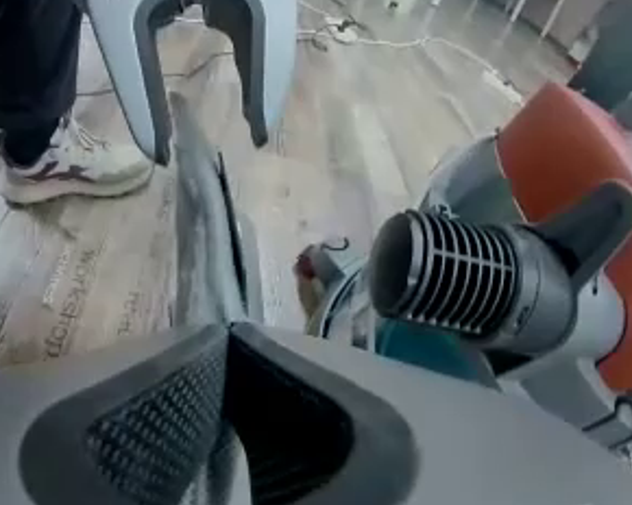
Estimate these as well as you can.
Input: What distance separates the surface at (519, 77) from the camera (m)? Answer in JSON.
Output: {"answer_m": 1.993}
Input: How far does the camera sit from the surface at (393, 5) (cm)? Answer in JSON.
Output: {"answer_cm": 203.3}
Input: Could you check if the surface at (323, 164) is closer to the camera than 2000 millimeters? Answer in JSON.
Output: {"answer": true}
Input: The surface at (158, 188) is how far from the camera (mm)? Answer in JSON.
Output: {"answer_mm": 561}
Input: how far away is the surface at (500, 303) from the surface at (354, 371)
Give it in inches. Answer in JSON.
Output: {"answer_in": 3.7}
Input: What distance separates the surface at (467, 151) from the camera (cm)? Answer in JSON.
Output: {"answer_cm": 26.6}
